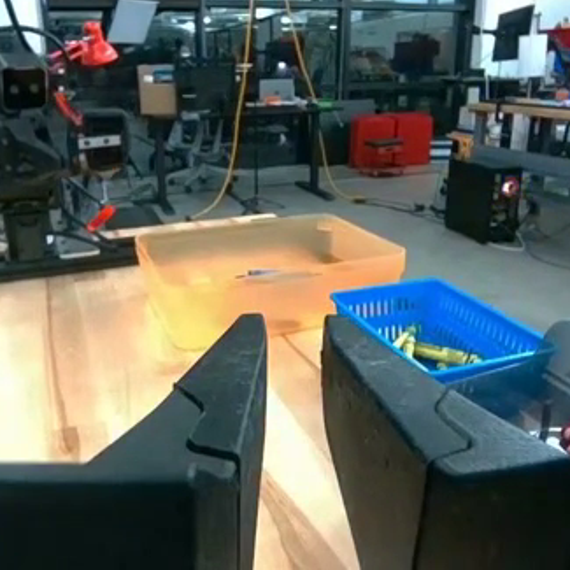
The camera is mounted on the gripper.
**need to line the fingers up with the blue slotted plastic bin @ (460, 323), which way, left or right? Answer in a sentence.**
To line up with the blue slotted plastic bin @ (460, 323), the gripper must shift right.

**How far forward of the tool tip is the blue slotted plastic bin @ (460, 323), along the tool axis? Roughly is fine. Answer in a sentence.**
The remaining forward travel before the fingers are even with the blue slotted plastic bin @ (460, 323) is 0.34 m.

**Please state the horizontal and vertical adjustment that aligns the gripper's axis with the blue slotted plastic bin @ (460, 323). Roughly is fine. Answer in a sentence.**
The alignment correction needed for the blue slotted plastic bin @ (460, 323) in the gripper's frame is 0.17 m to the right and 0.18 m down.

